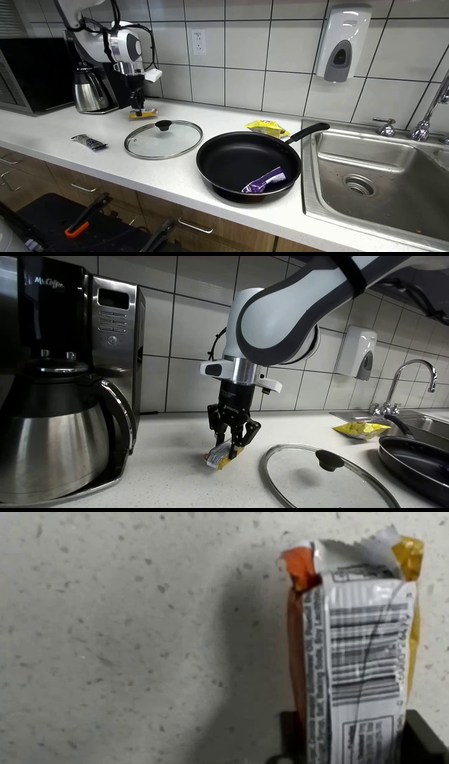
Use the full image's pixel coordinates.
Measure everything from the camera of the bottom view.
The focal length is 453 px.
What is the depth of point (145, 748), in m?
0.21
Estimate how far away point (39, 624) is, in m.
0.19
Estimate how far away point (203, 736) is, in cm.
21.0
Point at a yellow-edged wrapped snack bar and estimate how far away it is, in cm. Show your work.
Pixel: (368, 654)
Edge pixels: (293, 689), (408, 680)
Apparent size = sqrt((408 - 293)^2 + (689 - 680)^2) = 115 px
True size: about 3.7 cm
Distance from the camera = focal length * true size / apparent size = 453 * 3.7 / 115 = 14.6 cm
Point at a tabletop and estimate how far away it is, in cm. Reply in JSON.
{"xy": [53, 660], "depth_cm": 19.6}
